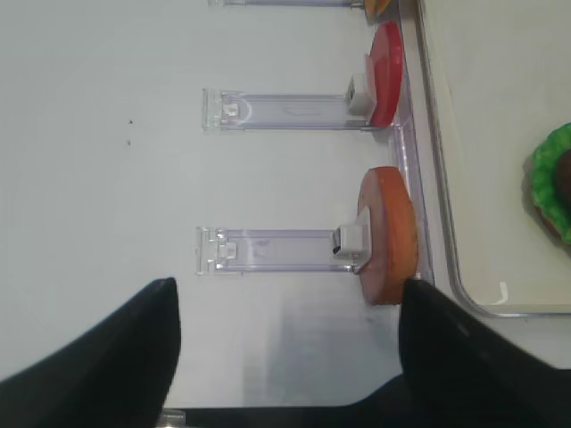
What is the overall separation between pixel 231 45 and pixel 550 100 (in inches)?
11.77

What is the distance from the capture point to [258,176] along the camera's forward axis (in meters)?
0.368

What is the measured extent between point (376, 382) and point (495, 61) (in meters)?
0.309

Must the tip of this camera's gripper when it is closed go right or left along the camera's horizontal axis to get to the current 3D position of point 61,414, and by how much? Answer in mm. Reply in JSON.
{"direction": "left", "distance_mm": 32}

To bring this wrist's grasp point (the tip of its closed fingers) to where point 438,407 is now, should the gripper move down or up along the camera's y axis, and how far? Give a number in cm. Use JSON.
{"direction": "down", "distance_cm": 1.8}

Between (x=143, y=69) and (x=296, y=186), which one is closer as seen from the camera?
(x=296, y=186)

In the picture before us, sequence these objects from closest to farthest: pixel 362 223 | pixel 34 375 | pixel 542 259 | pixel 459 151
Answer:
pixel 34 375 → pixel 362 223 → pixel 542 259 → pixel 459 151

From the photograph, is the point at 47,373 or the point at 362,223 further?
the point at 362,223

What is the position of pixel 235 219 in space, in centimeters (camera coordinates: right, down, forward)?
(-4.2, 2.1, 35.5)

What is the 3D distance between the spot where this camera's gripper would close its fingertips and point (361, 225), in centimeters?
20.0

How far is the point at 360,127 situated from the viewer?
0.388 meters

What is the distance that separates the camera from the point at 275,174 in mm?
370

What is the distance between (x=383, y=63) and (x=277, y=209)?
141mm

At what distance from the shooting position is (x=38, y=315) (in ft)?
1.064

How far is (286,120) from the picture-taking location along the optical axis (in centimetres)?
38.7

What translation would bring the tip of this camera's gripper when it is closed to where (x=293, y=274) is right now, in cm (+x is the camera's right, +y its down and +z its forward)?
(0.4, 3.5, 22.1)

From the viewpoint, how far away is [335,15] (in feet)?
1.407

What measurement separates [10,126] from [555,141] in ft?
1.506

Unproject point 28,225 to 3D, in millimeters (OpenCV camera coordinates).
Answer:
(-202, 24, 346)

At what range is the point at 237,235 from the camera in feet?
1.149

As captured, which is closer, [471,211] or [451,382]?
[451,382]

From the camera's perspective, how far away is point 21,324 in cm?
32.2

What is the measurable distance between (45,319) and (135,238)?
8.4cm

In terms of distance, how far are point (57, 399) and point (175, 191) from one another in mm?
304

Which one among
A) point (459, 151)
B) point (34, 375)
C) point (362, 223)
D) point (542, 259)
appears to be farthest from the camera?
point (459, 151)

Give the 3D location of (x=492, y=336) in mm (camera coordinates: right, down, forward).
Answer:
(41, 28, 87)

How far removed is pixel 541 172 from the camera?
35.9cm
